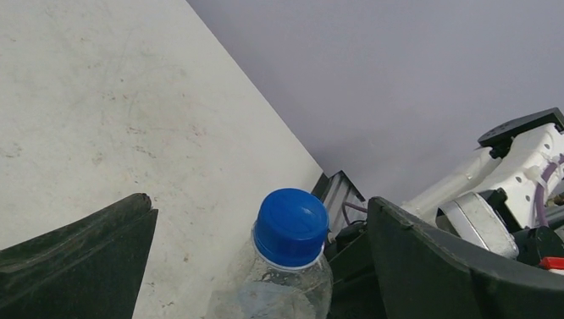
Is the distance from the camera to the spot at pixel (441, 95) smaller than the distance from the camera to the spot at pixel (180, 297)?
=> No
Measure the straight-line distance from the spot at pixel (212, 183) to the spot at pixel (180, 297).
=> ~178 mm
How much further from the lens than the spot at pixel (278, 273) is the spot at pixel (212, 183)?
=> ~369 mm
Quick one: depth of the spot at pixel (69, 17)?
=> ~493 mm
